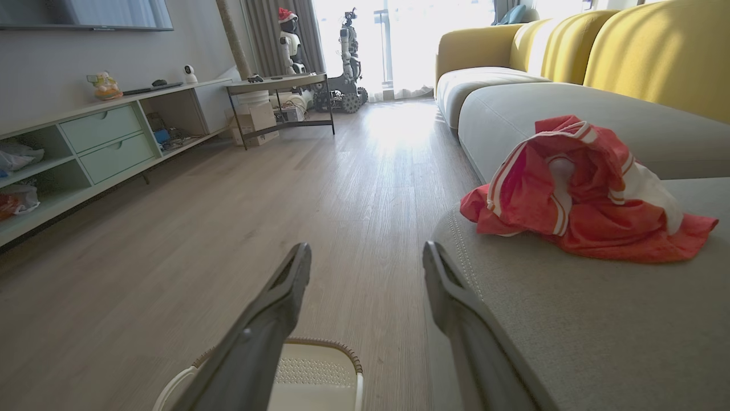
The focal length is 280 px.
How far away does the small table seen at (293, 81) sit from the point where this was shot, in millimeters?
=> It's roughly 2219 mm from the lens.
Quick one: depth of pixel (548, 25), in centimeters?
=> Roughly 182.6 cm from the viewpoint.
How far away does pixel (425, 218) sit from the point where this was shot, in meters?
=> About 1.103 m from the camera.
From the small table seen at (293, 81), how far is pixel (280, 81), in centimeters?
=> My estimate is 9.9 cm.
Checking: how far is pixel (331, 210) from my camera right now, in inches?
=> It's 48.9 in away.
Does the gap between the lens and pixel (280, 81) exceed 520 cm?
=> no
